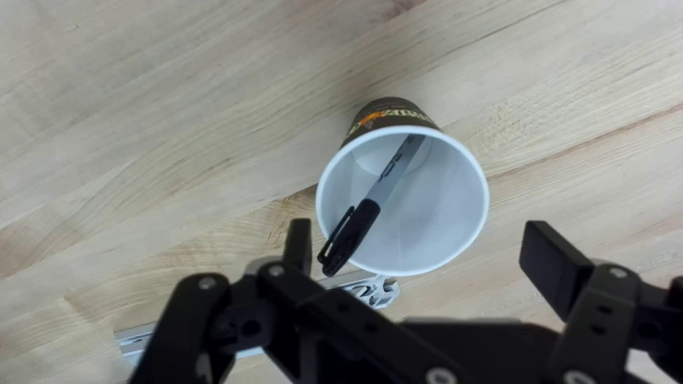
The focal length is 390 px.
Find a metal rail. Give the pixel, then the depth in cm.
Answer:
[373,291], 34.6 cm

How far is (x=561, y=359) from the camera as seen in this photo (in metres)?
0.074

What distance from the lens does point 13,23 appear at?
26.9 centimetres

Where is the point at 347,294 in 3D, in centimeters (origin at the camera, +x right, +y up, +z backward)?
(0.1, -2.5, -9.7)

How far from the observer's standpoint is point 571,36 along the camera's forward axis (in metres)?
0.258

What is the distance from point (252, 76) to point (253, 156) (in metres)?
0.063

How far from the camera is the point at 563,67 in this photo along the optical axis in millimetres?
267

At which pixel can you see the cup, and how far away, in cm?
[432, 214], 24.8 cm

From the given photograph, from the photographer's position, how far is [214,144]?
1.002ft

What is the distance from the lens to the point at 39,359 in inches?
17.43

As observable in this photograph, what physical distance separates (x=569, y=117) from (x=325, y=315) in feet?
0.885

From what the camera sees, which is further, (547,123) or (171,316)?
(547,123)

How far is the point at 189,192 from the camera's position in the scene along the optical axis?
1.075ft

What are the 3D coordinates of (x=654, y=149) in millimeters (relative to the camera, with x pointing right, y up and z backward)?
(231, 33, -292)

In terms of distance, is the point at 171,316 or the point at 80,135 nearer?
the point at 171,316

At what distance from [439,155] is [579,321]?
0.194m

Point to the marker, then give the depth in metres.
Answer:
(370,206), 0.223 metres

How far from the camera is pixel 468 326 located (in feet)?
0.313

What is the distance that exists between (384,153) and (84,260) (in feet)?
0.982
